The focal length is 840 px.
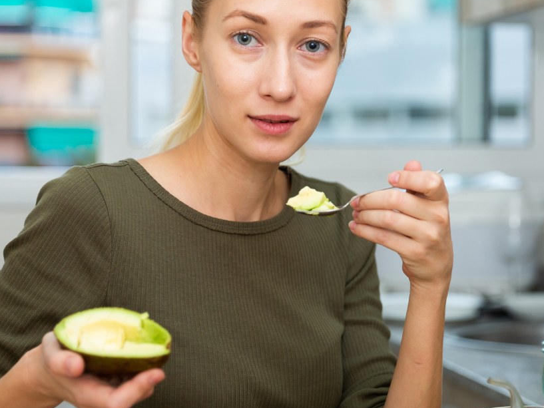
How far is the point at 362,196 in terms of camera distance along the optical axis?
3.41ft

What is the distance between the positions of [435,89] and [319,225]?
1490mm

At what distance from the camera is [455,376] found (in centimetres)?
146

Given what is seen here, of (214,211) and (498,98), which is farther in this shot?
(498,98)

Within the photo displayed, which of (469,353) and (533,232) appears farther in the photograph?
(533,232)

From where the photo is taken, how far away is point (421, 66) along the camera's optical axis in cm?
277

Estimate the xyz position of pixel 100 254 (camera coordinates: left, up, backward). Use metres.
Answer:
(0.24, -0.07, -1.16)

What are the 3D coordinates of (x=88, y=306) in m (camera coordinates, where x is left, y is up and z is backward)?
(0.25, -0.14, -1.14)

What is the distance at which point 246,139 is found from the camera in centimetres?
115

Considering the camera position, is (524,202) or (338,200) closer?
(338,200)

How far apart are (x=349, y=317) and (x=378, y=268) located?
950 mm

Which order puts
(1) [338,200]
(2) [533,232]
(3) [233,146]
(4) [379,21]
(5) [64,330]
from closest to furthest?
1. (5) [64,330]
2. (3) [233,146]
3. (1) [338,200]
4. (2) [533,232]
5. (4) [379,21]

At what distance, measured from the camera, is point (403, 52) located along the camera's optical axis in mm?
2761

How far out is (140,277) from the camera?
119cm

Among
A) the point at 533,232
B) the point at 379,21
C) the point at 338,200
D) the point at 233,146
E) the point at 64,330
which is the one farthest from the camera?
the point at 379,21

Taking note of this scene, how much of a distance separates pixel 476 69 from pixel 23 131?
3884mm

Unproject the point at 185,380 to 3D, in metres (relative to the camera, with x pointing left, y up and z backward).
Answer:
(0.12, -0.24, -1.17)

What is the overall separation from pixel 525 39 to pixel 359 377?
5.70ft

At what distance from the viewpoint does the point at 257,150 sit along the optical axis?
3.76 ft

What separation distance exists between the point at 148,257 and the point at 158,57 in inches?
56.0

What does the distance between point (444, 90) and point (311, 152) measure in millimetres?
533

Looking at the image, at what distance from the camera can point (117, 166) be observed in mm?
1275

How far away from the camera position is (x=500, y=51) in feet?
9.00
